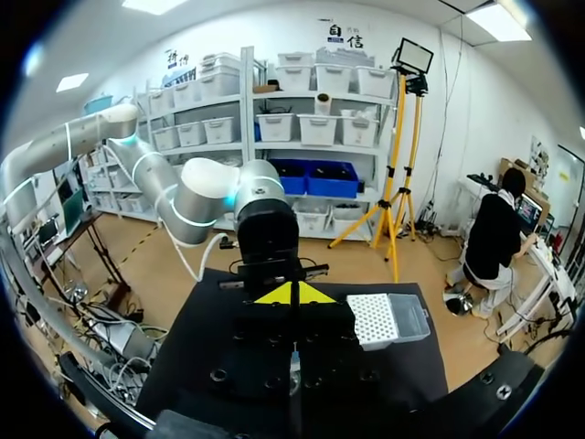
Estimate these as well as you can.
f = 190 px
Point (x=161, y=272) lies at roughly 1442 millimeters from the camera.
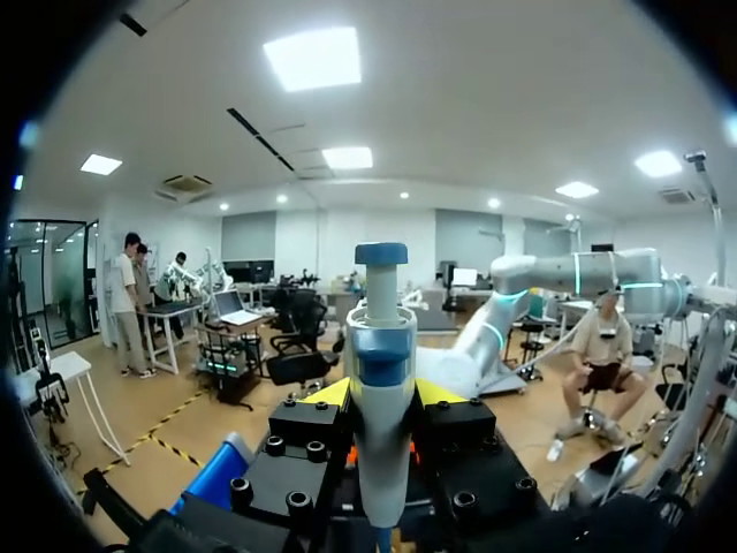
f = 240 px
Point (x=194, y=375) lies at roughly 2107 millimeters from the camera.
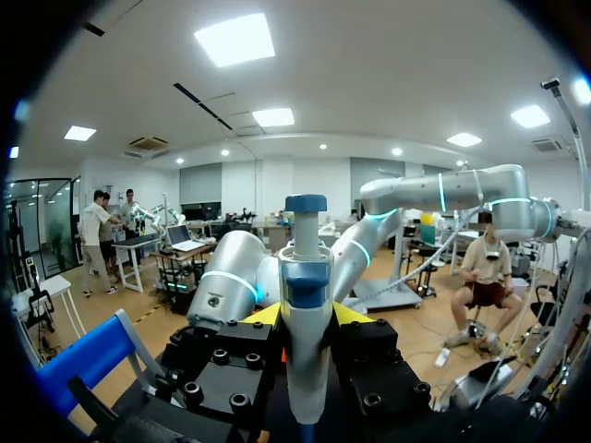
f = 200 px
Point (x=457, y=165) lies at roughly 4466 millimeters from the camera.
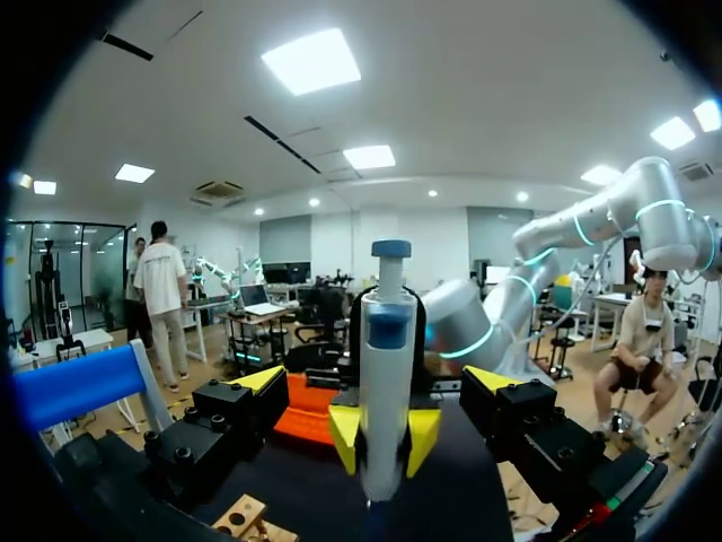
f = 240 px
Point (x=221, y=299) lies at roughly 2935 millimeters from the camera.
